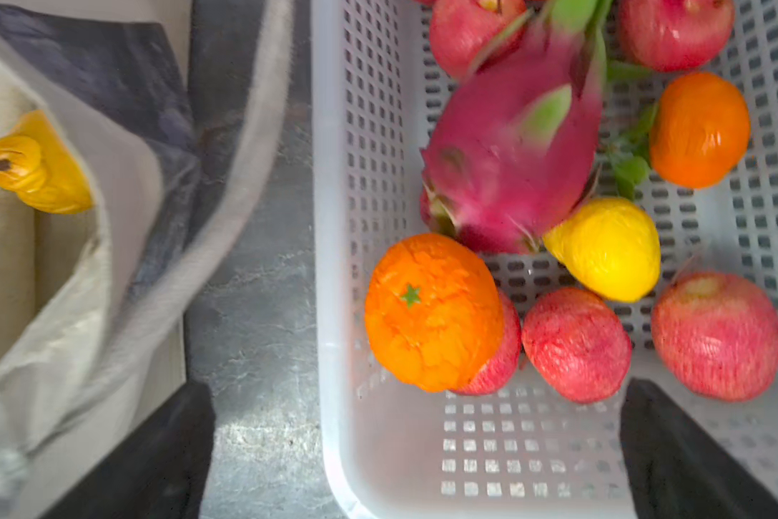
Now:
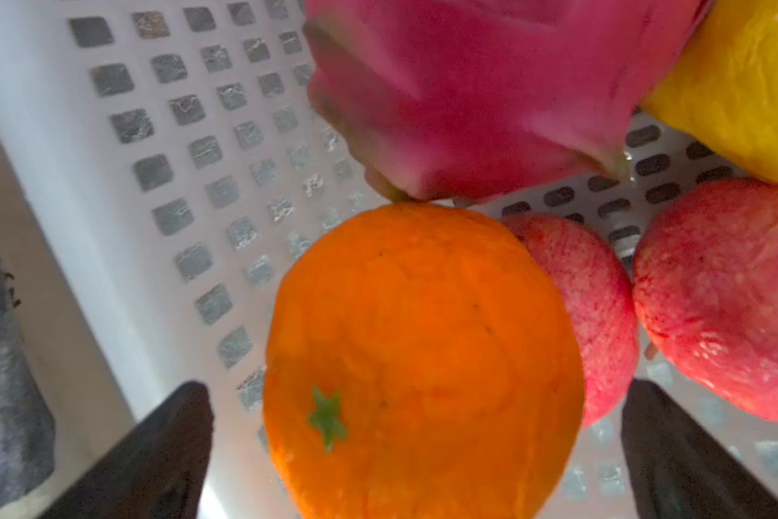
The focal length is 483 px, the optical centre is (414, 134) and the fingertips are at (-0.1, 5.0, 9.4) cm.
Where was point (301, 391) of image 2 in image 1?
[398, 287]
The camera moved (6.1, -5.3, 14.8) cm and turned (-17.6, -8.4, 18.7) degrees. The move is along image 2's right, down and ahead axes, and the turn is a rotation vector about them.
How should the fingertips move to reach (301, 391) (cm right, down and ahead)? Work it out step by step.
In image 1: (398, 287)
Lens distortion: small
Without the rotation = (398, 287) rotated by (17.6, 8.4, -18.7) degrees = (492, 123)
Parallax in y = 123 - 391 = -268 px
Pixels from centre = 123 - 134 = -11 px
Depth = (focal length · move down - pixels from centre · move ahead) / parallax = (483 · (-5.3) - (-11) · 14.8) / (-268) = (-2559.9 - (-162.8)) / (-268) = -2397.1 / (-268) = 8.9 cm
Right of the camera ≈ -2.1 cm
Down from the camera ≈ 4.5 cm
From the fingertips = (right, down, depth) - fingertips = (-2.1, 4.5, 8.9) - (-0.1, 5.0, 9.4) = (-2.0, -0.5, -0.5) cm
Between the fingers? maybe
